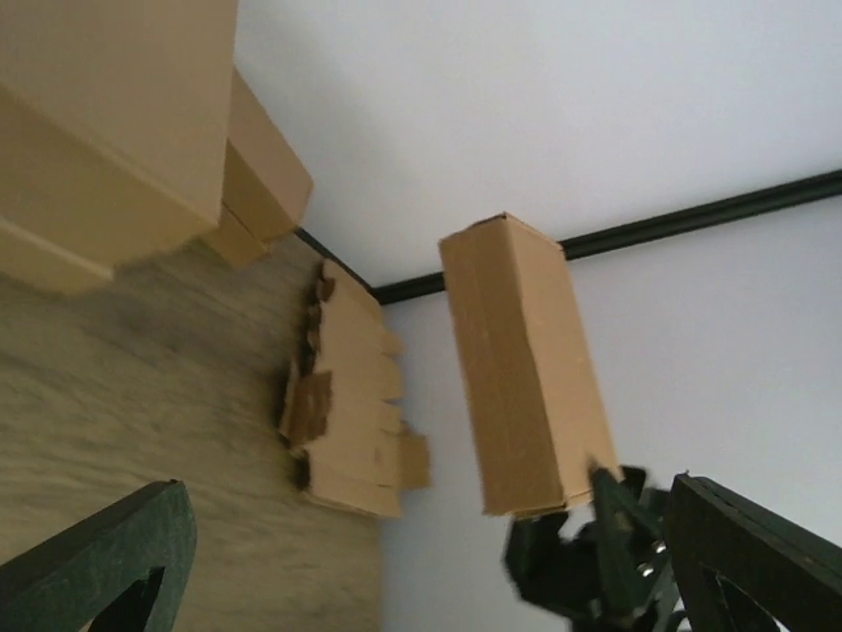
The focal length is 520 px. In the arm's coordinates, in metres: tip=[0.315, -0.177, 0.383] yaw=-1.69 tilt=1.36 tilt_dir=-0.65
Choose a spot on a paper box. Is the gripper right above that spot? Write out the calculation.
Paper box: pixel (526, 369)
Going straight down, the gripper lands: left of the image
Error right in the image ≈ 0.180 m
Error up in the image ≈ 0.115 m
Image right, in the arm's axes = (cos(yaw), sin(yaw)) = (cos(-1.69), sin(-1.69)) = (-0.119, -0.993)
Image up, in the arm's axes = (-sin(yaw), cos(yaw)) = (0.993, -0.119)
Move = error right × image right + error up × image up = 0.180 × (-0.119, -0.993) + 0.115 × (0.993, -0.119) = (0.093, -0.192) m
New position = tip + move = (0.315, -0.177) + (0.093, -0.192) = (0.408, -0.369) m
Distance to move = √(0.093² + (-0.192)²) = 0.213 m
Lined up (within 0.02 m)? 0.213 ≥ 0.02, so no
